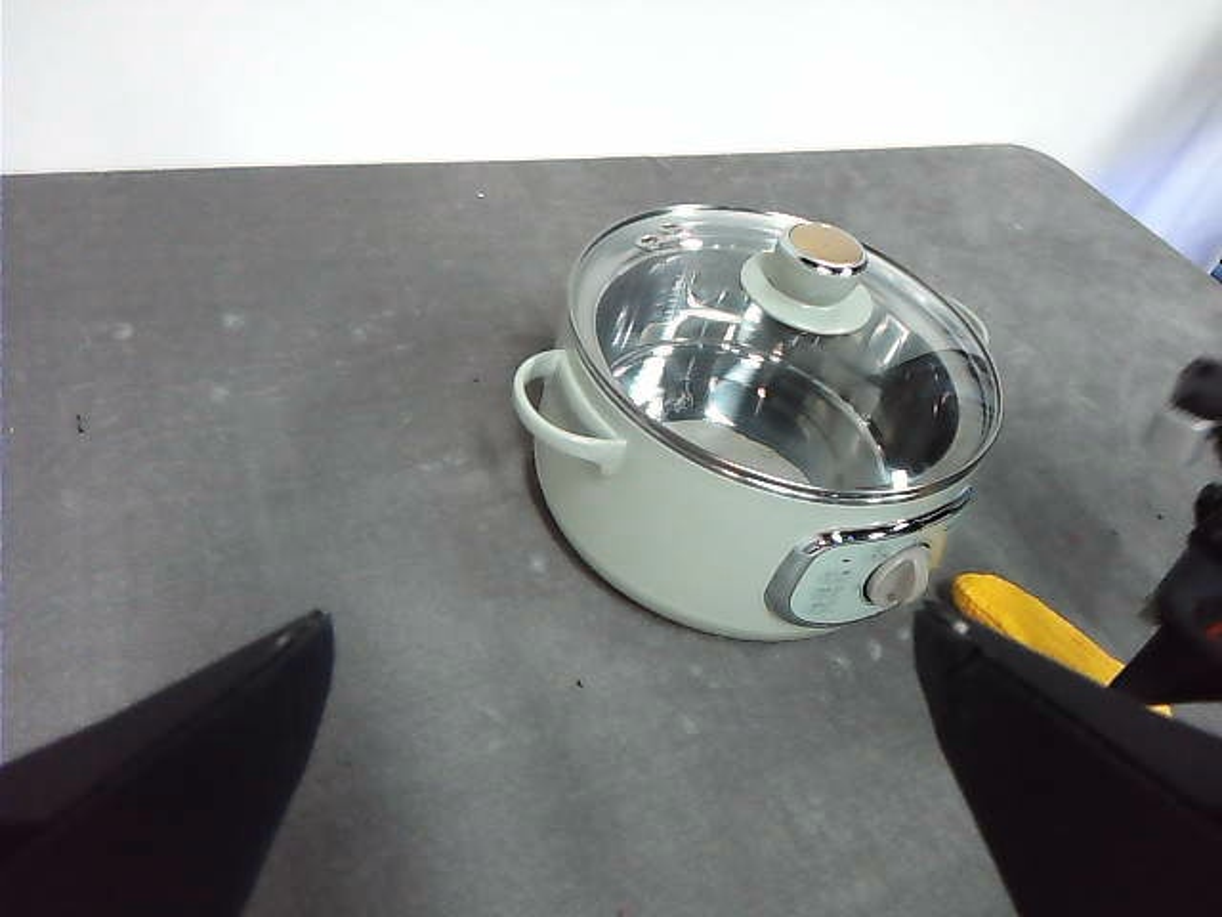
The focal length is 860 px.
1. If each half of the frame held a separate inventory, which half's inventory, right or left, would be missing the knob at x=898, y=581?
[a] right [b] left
[b] left
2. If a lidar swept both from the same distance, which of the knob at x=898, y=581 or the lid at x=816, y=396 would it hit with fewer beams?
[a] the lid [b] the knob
[b] the knob
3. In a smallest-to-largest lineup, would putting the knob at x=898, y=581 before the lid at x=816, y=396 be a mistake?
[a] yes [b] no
[b] no
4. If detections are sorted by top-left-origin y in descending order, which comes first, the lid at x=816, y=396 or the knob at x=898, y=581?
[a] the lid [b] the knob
[b] the knob
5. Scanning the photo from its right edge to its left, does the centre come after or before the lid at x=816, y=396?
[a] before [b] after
[b] after
